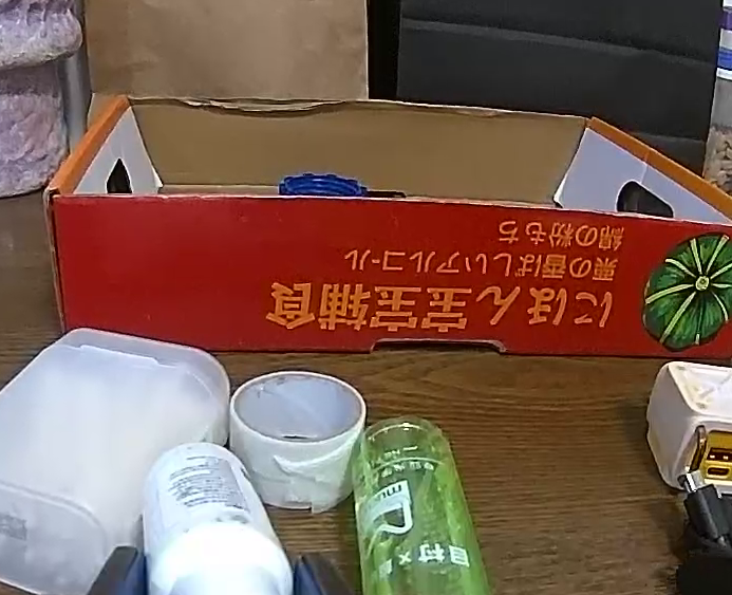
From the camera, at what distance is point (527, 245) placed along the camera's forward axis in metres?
0.328

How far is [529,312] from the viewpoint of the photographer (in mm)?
343

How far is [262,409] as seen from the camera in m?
0.263

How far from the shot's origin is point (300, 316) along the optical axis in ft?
1.074

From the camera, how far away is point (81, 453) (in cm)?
19.9

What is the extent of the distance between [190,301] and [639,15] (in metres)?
0.409

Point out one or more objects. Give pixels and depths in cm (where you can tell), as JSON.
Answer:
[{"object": "white tape roll", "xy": [296, 432]}, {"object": "translucent white plastic container", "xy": [59, 462], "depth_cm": 19.4}, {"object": "open red cardboard box", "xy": [394, 279], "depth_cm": 32.6}, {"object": "small white plastic spray bottle", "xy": [222, 575], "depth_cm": 12.3}, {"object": "clear green spray bottle", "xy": [424, 526]}]

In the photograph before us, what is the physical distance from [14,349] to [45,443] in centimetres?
13.9

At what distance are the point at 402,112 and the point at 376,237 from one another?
23.3 centimetres

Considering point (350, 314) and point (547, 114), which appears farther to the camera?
point (547, 114)

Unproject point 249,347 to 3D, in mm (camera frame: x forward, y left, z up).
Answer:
(331, 49, -21)

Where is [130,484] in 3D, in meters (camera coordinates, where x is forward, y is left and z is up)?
(0.196, 0.061, -0.049)

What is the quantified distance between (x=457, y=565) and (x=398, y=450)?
0.049 metres

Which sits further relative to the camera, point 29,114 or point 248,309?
point 29,114

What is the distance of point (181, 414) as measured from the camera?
0.226m

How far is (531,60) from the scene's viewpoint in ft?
1.754

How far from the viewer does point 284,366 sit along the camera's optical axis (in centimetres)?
32.6

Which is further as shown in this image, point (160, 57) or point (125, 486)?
point (160, 57)
